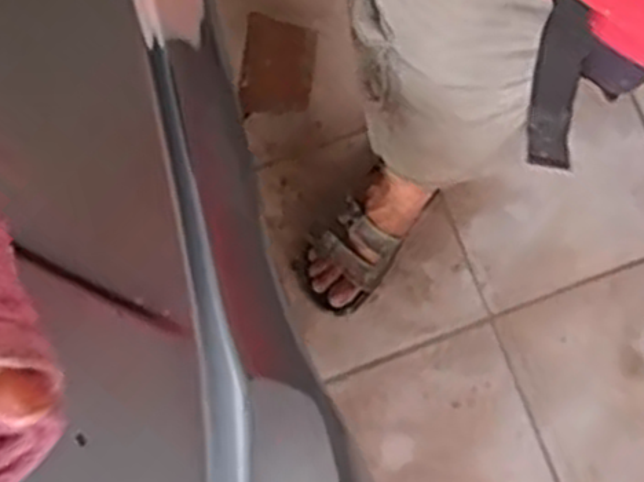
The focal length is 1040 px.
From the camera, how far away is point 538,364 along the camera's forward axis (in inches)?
52.50

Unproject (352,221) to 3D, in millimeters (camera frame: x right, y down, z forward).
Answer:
(40, -26, 1326)

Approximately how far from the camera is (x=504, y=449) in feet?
4.317

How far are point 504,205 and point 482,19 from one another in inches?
29.46

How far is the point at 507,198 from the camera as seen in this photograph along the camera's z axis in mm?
1367

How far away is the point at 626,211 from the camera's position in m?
1.349

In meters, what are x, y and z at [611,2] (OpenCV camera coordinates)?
(0.128, -0.106, 0.452)

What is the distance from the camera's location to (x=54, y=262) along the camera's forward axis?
70.1 cm

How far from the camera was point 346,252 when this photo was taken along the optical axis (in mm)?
1329

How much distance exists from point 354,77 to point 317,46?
2.75 inches

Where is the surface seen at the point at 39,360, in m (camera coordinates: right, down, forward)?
(-0.107, 0.045, 0.401)

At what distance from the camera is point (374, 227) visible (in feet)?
4.306

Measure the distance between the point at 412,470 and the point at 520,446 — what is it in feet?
0.457

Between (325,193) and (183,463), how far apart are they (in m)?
0.653

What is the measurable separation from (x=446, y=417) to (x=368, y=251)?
233 mm

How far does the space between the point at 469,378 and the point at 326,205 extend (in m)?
0.288

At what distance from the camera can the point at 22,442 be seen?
407mm

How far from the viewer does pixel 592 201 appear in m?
1.354
